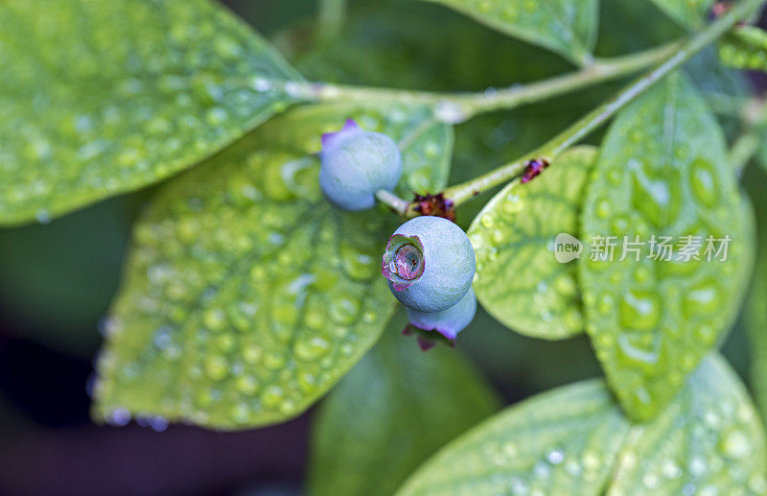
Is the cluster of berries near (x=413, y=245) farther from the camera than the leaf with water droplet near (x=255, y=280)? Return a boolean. false
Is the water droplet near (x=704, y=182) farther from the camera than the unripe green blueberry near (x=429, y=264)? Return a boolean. true
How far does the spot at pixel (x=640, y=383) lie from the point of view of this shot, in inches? 5.4 in
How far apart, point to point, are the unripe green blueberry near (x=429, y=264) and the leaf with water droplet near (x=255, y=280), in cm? 4.0 cm
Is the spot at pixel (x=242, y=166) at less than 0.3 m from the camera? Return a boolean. true
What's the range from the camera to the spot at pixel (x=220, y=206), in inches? 5.7 in
